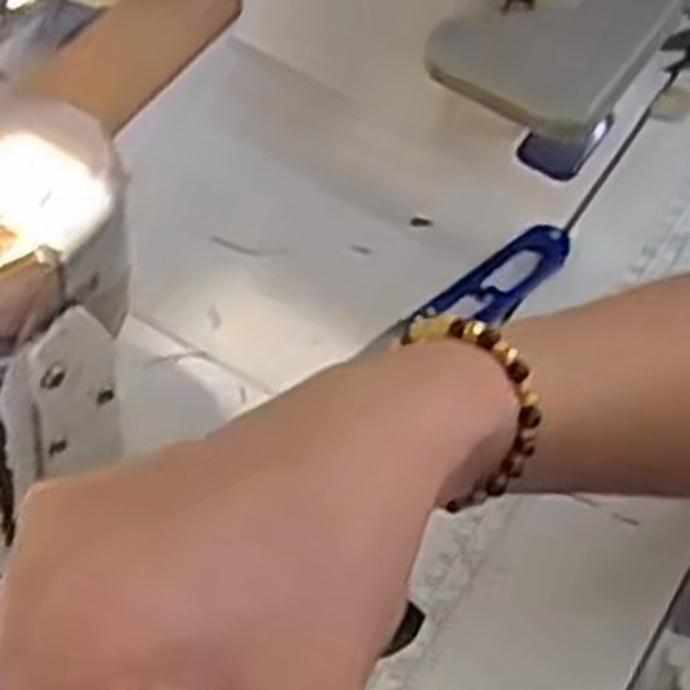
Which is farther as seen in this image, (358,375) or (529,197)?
(529,197)

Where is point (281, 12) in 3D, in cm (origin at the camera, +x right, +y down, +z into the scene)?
(-2.7, -14.1, 58.9)

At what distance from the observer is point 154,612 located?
256 millimetres

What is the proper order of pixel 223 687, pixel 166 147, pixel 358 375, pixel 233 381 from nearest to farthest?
pixel 223 687
pixel 358 375
pixel 233 381
pixel 166 147

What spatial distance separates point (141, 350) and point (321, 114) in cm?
15.1

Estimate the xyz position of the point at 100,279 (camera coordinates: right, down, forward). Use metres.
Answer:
(-0.062, -0.017, 0.356)

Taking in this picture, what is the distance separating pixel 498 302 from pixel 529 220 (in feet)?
0.156

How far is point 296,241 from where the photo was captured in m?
0.558

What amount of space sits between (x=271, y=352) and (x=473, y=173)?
0.424 ft

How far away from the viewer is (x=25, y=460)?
37.1 centimetres

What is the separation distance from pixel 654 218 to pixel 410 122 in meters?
0.111

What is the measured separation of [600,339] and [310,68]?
0.899 ft

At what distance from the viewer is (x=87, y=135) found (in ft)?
1.155

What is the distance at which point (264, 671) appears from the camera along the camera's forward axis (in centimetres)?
25.8

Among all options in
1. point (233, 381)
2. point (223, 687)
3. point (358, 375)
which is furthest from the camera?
point (233, 381)

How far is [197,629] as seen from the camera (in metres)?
0.256

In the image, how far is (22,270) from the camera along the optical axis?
329 mm

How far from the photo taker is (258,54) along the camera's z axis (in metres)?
0.609

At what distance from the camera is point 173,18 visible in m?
0.653

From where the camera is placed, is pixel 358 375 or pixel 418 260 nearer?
pixel 358 375

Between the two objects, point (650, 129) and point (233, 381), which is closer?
point (233, 381)

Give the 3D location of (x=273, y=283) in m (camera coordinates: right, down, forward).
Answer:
(-0.028, -0.024, 0.545)

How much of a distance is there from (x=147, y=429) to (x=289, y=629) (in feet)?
0.826
